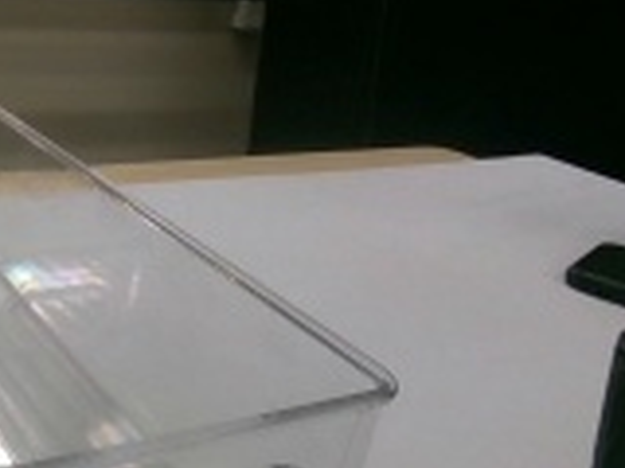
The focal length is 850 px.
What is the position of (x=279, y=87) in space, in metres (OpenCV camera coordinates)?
(-0.068, -0.269, 1.626)

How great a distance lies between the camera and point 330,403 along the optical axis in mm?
175

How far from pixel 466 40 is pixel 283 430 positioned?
1411 millimetres

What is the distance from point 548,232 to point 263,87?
1076 millimetres

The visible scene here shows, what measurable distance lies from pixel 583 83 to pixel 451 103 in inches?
10.12

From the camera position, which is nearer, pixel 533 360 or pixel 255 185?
pixel 533 360

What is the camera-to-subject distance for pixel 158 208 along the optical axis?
500mm

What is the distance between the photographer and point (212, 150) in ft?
6.921

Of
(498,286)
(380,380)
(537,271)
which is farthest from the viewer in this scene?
(537,271)

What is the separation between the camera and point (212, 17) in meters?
1.963

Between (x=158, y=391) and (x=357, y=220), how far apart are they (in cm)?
30.0

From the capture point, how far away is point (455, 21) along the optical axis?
5.020 ft

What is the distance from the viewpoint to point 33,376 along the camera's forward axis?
0.979 ft

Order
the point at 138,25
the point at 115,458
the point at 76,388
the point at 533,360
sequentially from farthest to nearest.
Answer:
the point at 138,25 > the point at 533,360 > the point at 76,388 > the point at 115,458

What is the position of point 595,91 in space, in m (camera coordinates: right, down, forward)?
(0.382, -0.194, 1.324)

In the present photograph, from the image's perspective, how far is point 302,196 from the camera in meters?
0.574

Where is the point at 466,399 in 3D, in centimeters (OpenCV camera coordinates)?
(5.9, 6.6, 35.3)

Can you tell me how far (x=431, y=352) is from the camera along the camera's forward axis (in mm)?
388

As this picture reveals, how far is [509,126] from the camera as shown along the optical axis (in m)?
1.456

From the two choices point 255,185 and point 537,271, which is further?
point 255,185

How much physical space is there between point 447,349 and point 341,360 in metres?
0.205

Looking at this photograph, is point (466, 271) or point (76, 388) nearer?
point (76, 388)

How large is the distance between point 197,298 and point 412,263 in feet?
0.870
